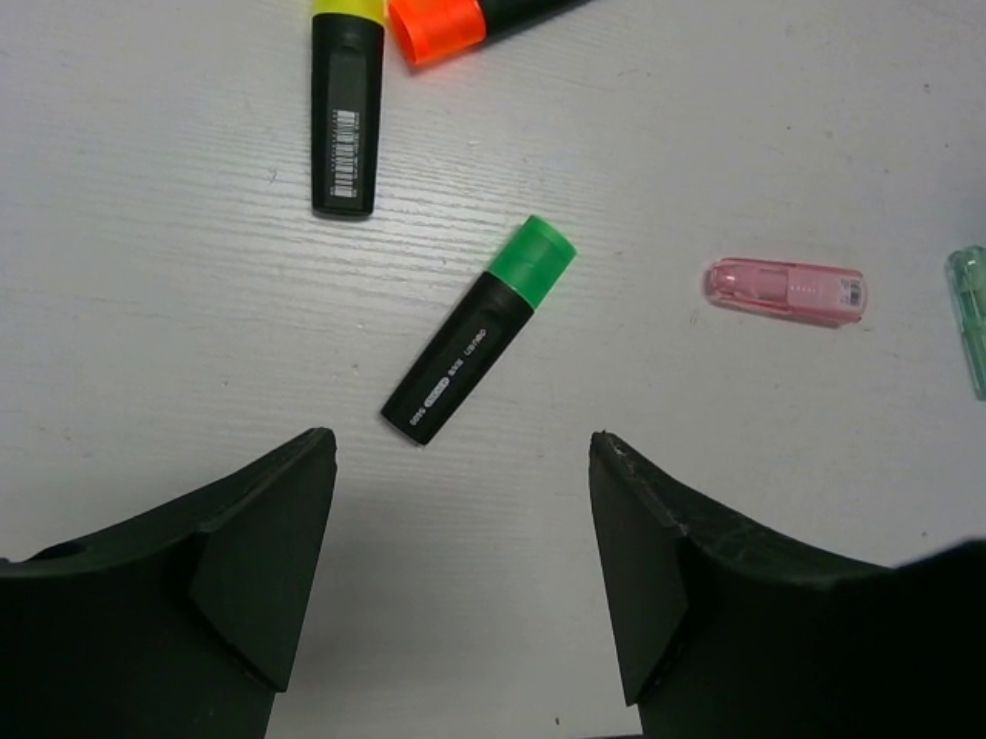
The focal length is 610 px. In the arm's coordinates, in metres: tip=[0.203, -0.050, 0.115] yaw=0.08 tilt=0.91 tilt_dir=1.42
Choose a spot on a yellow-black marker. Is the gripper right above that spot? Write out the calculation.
Yellow-black marker: pixel (347, 26)
Spot straight below the gripper: (400, 415)
Error right in the picture ≈ -0.022 m
Error up in the picture ≈ 0.146 m
Picture right, in the arm's axes = (cos(yaw), sin(yaw)) = (cos(0.08), sin(0.08)) = (0.997, 0.080)
Picture up, in the arm's axes = (-sin(yaw), cos(yaw)) = (-0.080, 0.997)
Move = error right · picture right + error up · picture up = -0.022 · (0.997, 0.080) + 0.146 · (-0.080, 0.997) = (-0.034, 0.144) m
Target = tip + move = (0.203, -0.050) + (-0.034, 0.144) = (0.169, 0.094) m
Distance to move = √((-0.034)² + 0.144²) = 0.148 m
Lined up (within 0.02 m)? 0.148 ≥ 0.02, so no
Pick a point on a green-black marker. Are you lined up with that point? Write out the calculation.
Green-black marker: pixel (526, 270)
Spot straight below the gripper: (400, 415)
Error right in the picture ≈ 0.051 m
Error up in the picture ≈ 0.059 m
Picture right, in the arm's axes = (cos(yaw), sin(yaw)) = (cos(0.08), sin(0.08)) = (0.997, 0.080)
Picture up, in the arm's axes = (-sin(yaw), cos(yaw)) = (-0.080, 0.997)
Move = error right · picture right + error up · picture up = 0.051 · (0.997, 0.080) + 0.059 · (-0.080, 0.997) = (0.046, 0.063) m
Target = tip + move = (0.203, -0.050) + (0.046, 0.063) = (0.249, 0.013) m
Distance to move = √(0.046² + 0.063²) = 0.078 m
Lined up (within 0.02 m)? 0.078 ≥ 0.02, so no
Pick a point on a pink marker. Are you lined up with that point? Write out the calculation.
Pink marker: pixel (812, 293)
Spot straight below the gripper: (400, 415)
Error right in the picture ≈ 0.197 m
Error up in the picture ≈ 0.055 m
Picture right, in the arm's axes = (cos(yaw), sin(yaw)) = (cos(0.08), sin(0.08)) = (0.997, 0.080)
Picture up, in the arm's axes = (-sin(yaw), cos(yaw)) = (-0.080, 0.997)
Move = error right · picture right + error up · picture up = 0.197 · (0.997, 0.080) + 0.055 · (-0.080, 0.997) = (0.192, 0.071) m
Target = tip + move = (0.203, -0.050) + (0.192, 0.071) = (0.395, 0.021) m
Distance to move = √(0.192² + 0.071²) = 0.205 m
Lined up (within 0.02 m)? 0.205 ≥ 0.02, so no
